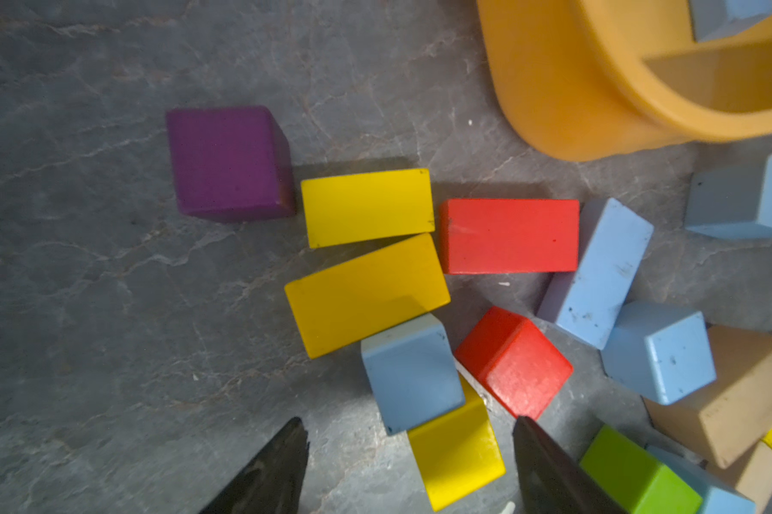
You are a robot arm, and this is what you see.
[request] Which way, left or right in the image, would the blue block at x=407, y=354 be shoved if the blue cube at x=747, y=200 were pushed straight into it?
A: right
B: left
[reply] B
[request] Which of the blue cube at x=747, y=200 or the light-blue block at x=584, y=297 has the larger y coordinate if y increases downward in the image?
A: the blue cube
B: the light-blue block
[reply] B
[request] If a plate must go to the right of both the blue block at x=407, y=354 and the light-blue block at x=584, y=297 in the image, which one must it go beside, the light-blue block at x=584, y=297 or the blue block at x=407, y=354?
A: the light-blue block
B: the blue block
[reply] A
[request] With the photo rotated by one half turn, is the light-blue block at x=584, y=297 to the right or left of the blue cube at x=747, y=200?
A: left
B: right
[reply] B
